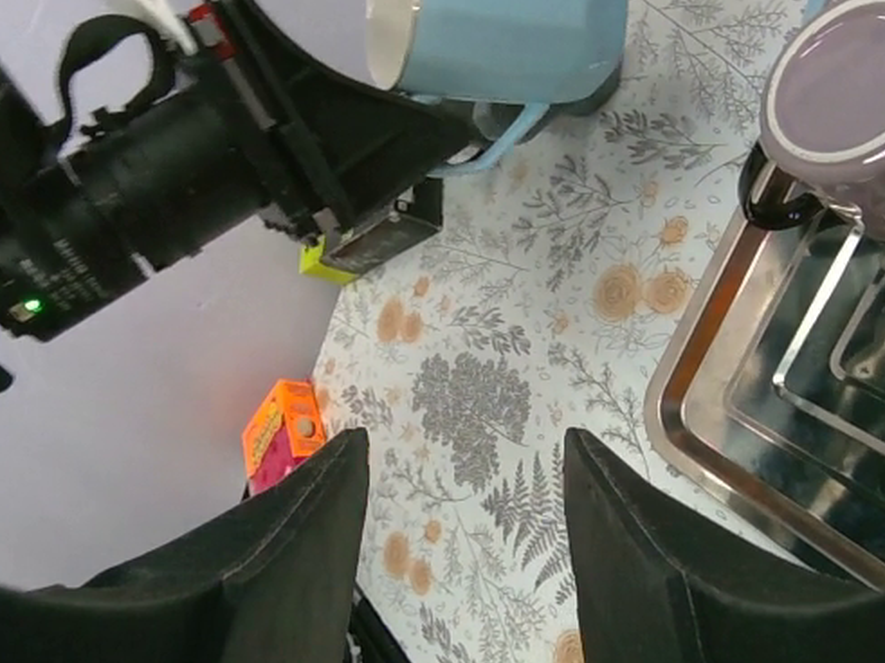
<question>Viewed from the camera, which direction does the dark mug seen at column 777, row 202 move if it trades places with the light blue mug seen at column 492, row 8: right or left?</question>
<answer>left</answer>
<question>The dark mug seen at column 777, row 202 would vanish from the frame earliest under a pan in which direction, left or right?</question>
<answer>left</answer>
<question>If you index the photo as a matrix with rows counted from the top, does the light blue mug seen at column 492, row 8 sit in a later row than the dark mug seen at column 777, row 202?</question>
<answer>no</answer>
